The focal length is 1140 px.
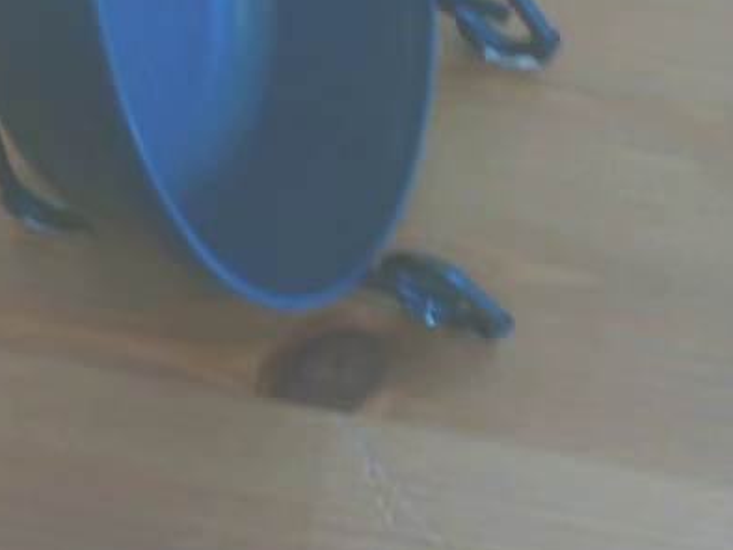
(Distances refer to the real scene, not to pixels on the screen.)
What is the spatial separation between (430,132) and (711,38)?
0.260 feet

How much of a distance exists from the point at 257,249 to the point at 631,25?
12.3 cm

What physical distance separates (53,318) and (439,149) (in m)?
0.105

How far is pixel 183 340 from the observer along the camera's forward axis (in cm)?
27.0

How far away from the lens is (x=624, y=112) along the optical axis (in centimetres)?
30.0

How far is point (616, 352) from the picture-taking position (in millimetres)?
278

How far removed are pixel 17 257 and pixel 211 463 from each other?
7.0cm

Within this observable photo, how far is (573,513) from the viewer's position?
0.870 feet

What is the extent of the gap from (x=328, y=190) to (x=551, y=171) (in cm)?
6.0

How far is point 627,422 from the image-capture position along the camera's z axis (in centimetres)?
27.3

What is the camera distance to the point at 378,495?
0.861ft

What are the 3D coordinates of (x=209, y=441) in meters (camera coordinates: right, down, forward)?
(-0.036, 0.039, 0.263)

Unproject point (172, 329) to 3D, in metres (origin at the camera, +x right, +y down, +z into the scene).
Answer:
(-0.046, 0.013, 0.271)

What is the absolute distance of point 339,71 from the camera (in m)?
0.282

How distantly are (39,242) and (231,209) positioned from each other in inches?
1.96

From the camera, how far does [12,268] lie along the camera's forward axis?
0.272m

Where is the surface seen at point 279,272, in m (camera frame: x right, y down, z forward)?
(-0.019, -0.001, 0.250)

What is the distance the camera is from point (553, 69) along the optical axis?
0.991 ft
